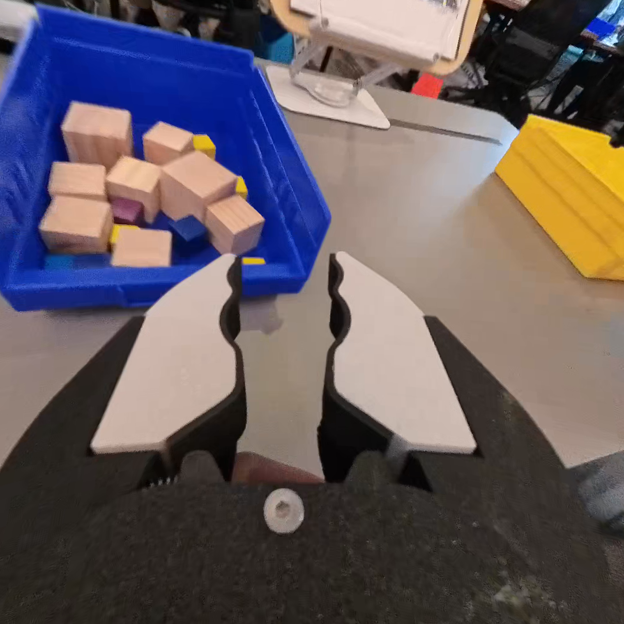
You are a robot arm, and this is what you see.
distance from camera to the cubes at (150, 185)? About 10.7 inches from the camera.
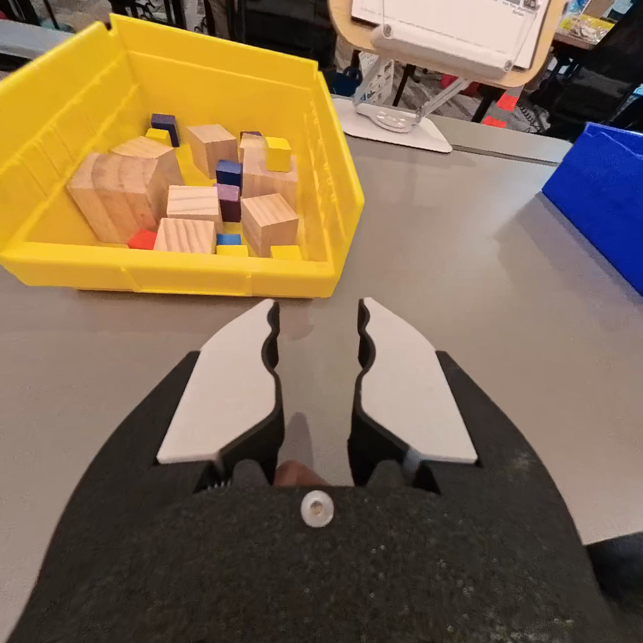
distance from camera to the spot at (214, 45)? About 11.5 inches from the camera.
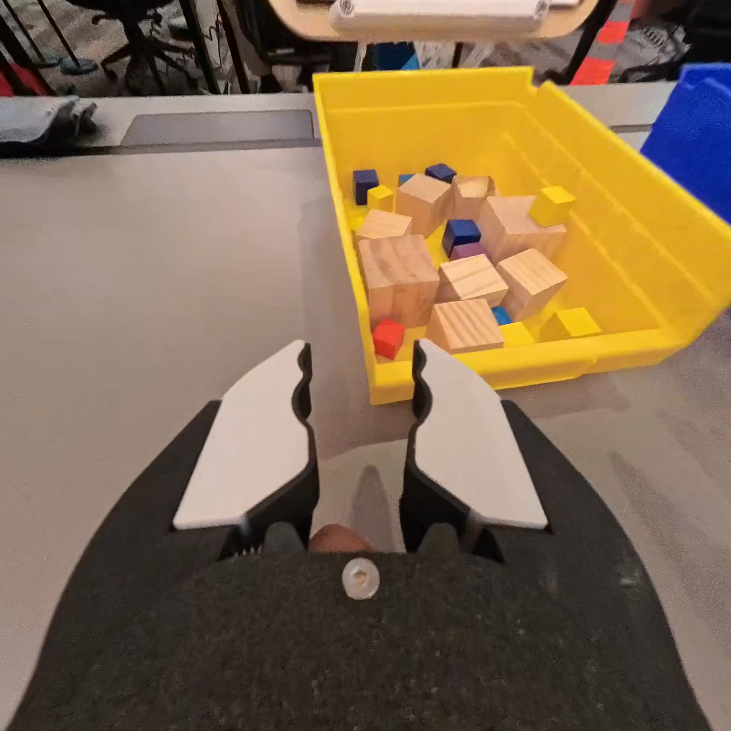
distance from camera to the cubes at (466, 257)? About 9.5 inches from the camera.
